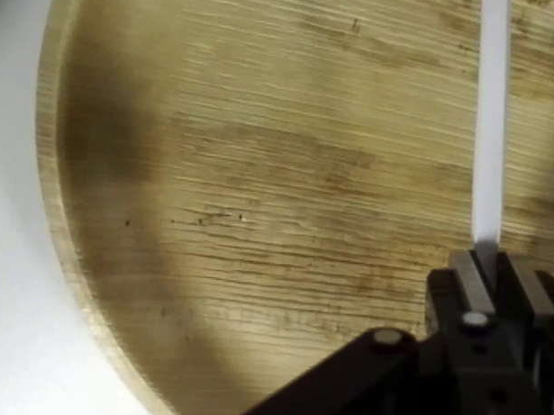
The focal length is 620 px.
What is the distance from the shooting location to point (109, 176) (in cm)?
21.5

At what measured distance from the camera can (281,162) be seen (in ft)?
0.692

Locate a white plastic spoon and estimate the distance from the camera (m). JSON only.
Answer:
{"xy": [492, 94], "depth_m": 0.158}

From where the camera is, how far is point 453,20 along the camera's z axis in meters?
0.192

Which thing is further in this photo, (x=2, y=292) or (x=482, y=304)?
(x=2, y=292)

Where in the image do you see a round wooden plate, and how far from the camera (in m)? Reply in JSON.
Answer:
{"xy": [304, 112], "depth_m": 0.207}

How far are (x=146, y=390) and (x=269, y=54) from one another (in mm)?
117

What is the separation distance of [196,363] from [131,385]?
0.022 m

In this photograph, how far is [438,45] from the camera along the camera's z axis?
0.194 meters

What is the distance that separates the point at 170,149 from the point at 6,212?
0.233 ft

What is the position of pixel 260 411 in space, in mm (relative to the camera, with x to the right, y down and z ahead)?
(-2, 33, 100)

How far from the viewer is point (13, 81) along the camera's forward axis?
0.780 ft

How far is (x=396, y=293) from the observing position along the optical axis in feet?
0.675

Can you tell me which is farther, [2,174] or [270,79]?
[2,174]

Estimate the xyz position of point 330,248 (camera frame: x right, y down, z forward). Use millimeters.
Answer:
(19, 14, 210)

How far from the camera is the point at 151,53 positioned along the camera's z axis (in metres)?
0.212

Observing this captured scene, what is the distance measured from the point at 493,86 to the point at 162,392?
142 millimetres

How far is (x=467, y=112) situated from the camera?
0.194 metres

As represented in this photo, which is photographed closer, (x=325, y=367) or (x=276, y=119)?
(x=325, y=367)
